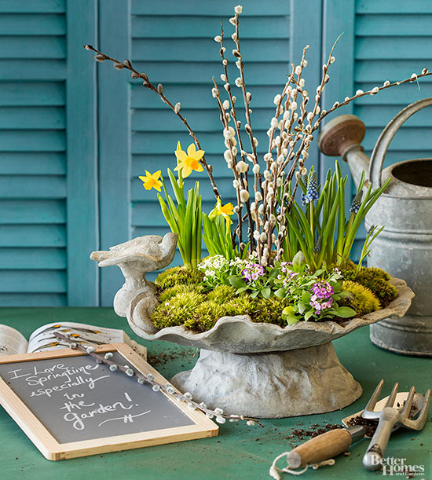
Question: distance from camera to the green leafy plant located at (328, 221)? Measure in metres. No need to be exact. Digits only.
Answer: 1.4

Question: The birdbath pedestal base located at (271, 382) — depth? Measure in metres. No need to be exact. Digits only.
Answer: 1.3

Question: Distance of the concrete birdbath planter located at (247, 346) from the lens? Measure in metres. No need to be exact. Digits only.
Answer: 1.3

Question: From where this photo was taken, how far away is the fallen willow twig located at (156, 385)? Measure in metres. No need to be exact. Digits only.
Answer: 1.3

